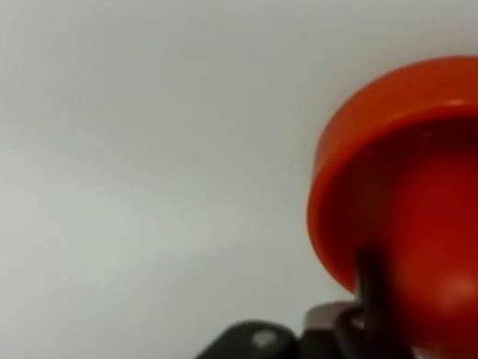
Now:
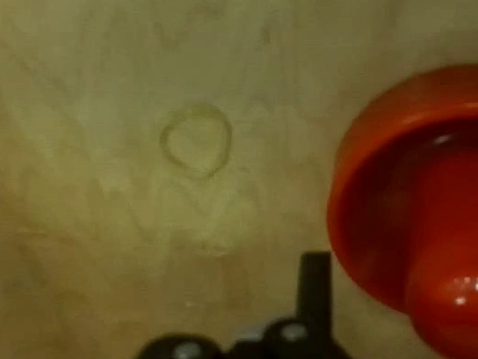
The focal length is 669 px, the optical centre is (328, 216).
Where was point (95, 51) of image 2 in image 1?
out of view
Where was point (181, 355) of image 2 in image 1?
on the gripper
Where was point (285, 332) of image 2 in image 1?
on the gripper
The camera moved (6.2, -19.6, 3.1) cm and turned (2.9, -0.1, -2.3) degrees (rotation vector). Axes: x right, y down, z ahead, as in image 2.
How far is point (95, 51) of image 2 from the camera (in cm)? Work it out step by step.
Match in image 1: out of view, so can't triangulate
Estimated depth ≈ 17.0 cm
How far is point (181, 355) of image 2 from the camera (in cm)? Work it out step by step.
Match in image 1: it moves with the camera, so can't triangulate
Estimated depth ≈ 11.3 cm
